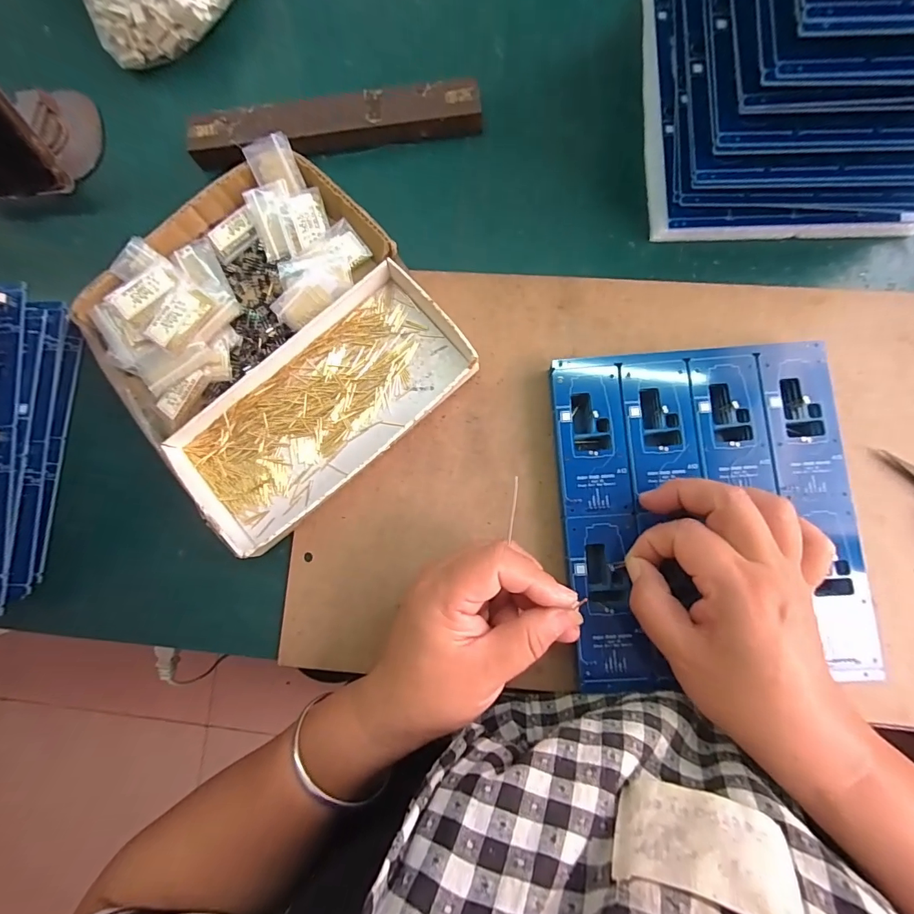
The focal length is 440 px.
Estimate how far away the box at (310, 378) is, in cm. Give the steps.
Endpoints: (172, 215), (364, 468)
True size ≈ 20.6 cm
Size in pixels = √((364 - 172)² + (468 - 215)²) = 318 px
Distance from the camera = focal length × true size / size in pixels = 440 × 20.6 / 318 = 28.5 cm
